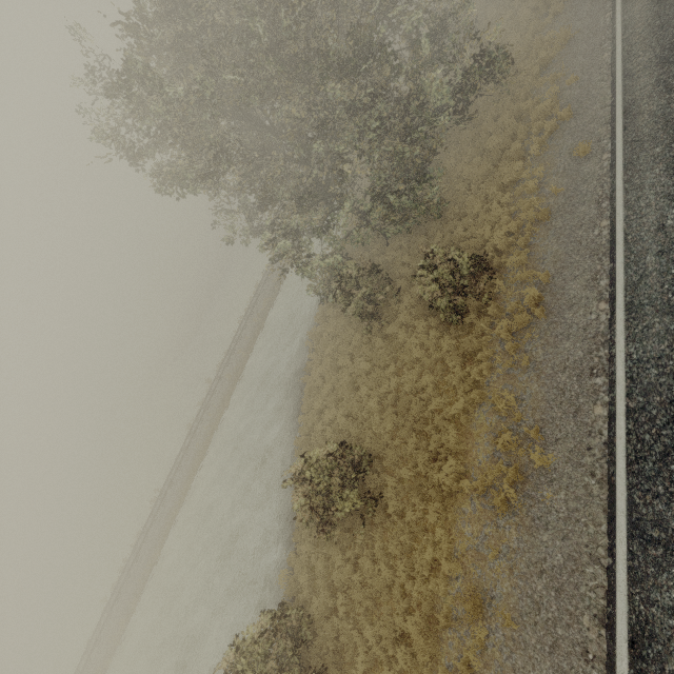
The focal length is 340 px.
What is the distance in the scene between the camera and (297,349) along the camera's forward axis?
2406 centimetres

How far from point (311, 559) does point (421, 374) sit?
27.4ft

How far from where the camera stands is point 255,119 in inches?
627

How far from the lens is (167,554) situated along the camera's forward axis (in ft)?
83.4

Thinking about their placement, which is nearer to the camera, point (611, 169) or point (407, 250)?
point (611, 169)

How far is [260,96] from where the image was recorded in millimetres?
13500

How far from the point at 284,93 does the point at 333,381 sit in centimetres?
1314

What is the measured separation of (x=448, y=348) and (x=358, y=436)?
17.4 feet

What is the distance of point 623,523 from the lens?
6812 millimetres

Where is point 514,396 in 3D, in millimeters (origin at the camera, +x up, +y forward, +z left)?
(-1757, 9953, -5241)

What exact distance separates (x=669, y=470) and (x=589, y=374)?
2.64 m

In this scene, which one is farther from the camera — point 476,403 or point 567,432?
point 476,403

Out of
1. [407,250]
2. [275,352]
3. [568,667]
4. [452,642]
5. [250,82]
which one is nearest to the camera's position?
[568,667]

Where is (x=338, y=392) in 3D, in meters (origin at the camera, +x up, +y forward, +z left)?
(-2.77, 16.88, -0.08)

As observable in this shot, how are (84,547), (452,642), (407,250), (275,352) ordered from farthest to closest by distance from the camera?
(84,547), (275,352), (407,250), (452,642)

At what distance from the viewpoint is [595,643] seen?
6.46 m

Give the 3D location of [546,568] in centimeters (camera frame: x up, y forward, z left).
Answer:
(-519, 757, -469)

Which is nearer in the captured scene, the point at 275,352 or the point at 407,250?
the point at 407,250

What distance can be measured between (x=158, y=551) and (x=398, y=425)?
24.6 m

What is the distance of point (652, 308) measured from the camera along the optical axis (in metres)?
8.12

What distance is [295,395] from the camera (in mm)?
21031
